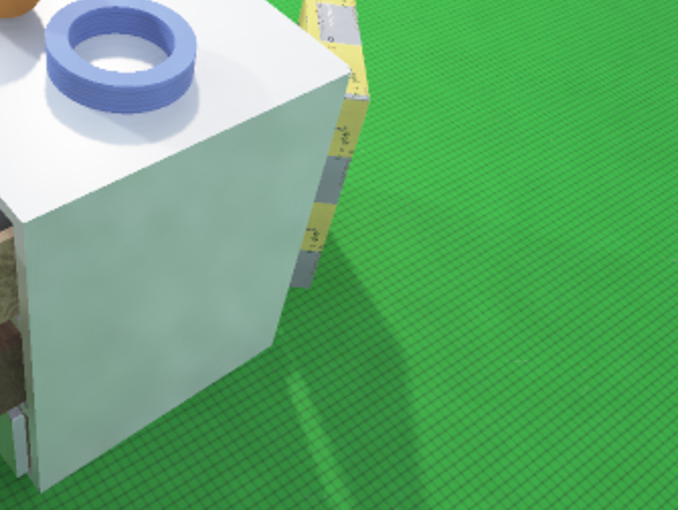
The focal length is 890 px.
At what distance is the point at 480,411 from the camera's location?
964 millimetres

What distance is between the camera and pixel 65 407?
715 millimetres

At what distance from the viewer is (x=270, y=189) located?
72.1 cm

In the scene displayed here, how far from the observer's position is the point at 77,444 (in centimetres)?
77.7

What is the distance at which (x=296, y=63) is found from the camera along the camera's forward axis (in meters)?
0.68

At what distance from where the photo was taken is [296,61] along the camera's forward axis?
685 millimetres

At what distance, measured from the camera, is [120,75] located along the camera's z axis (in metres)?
0.59

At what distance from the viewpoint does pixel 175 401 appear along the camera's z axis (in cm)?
87.1

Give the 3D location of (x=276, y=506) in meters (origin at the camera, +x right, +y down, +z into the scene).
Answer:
(-0.059, 0.237, 0.837)

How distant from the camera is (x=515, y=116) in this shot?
4.325ft
